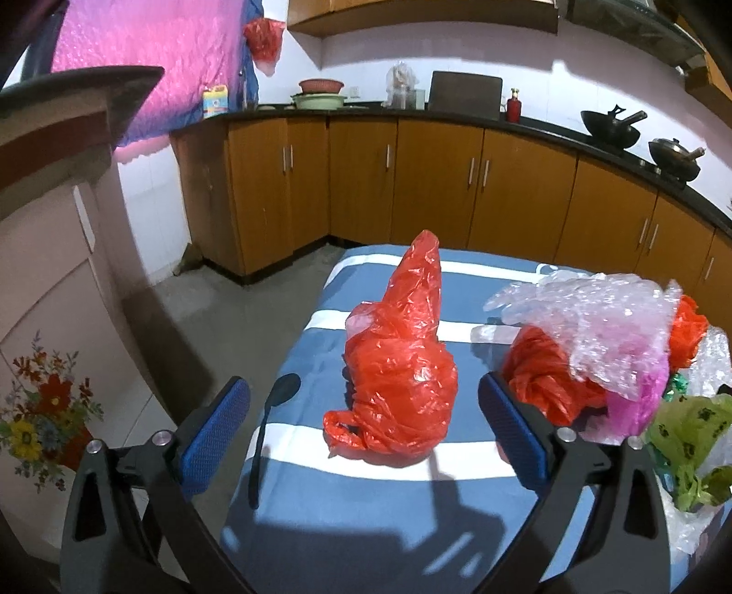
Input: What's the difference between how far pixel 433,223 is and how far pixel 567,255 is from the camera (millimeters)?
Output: 282 millimeters
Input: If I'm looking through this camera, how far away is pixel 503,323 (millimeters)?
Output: 276 millimeters
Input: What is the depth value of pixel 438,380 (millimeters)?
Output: 143 millimeters
